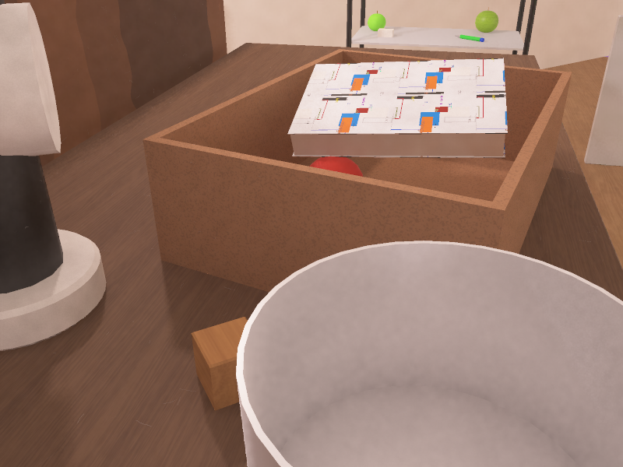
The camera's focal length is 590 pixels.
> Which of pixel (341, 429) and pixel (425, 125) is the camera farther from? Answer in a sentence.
Comparing pixel (341, 429) with pixel (425, 125), the object at greater depth is pixel (425, 125).
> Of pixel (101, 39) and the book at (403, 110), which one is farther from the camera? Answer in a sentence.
Of the pair the book at (403, 110) and pixel (101, 39), the one farther out is pixel (101, 39).
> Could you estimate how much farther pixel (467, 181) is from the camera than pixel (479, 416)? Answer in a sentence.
From the camera, pixel (467, 181) is more distant than pixel (479, 416) by 32.4 centimetres.
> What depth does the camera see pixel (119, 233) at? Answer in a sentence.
Pixel (119, 233) lies at roughly 60.3 centimetres from the camera.
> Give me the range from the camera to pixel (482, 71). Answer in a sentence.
Pixel (482, 71) appears at a camera distance of 62.3 centimetres.
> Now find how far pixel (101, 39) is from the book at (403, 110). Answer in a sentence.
The segment joining the book at (403, 110) and pixel (101, 39) has a length of 59.3 centimetres.
